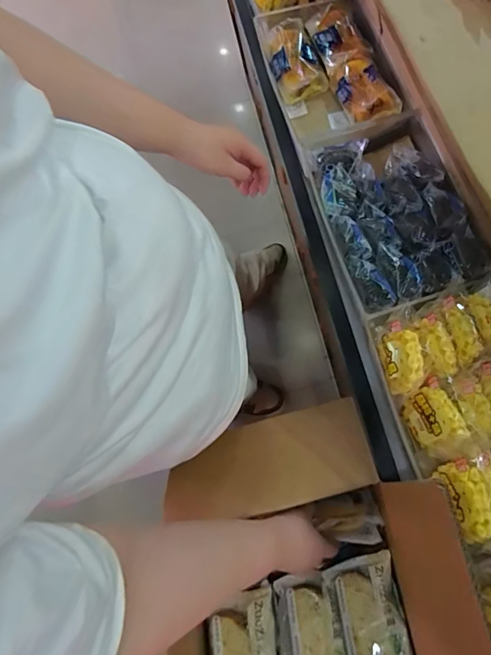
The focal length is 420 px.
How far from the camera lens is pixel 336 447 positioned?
62.1cm

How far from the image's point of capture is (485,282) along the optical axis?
49.9 cm

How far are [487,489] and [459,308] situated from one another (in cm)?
20.9

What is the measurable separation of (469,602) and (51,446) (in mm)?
399

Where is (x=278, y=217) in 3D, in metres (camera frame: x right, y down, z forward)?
(0.148, -0.428, 1.507)

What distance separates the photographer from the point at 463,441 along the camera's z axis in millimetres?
467

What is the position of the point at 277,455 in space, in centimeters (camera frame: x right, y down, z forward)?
(6.2, 17.2, 63.6)

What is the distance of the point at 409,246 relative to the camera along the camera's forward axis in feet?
1.878

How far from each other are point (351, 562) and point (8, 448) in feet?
1.937

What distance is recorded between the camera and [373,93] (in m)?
0.612

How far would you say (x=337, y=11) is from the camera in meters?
0.690

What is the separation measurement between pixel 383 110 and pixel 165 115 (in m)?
0.372

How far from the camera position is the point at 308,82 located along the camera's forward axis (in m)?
0.694

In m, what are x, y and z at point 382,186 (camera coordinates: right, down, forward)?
(0.218, -0.222, 0.587)

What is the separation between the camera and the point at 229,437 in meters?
0.676

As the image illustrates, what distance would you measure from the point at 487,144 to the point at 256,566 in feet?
1.887

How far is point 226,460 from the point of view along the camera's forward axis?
25.32 inches

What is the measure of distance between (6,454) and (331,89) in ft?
2.429
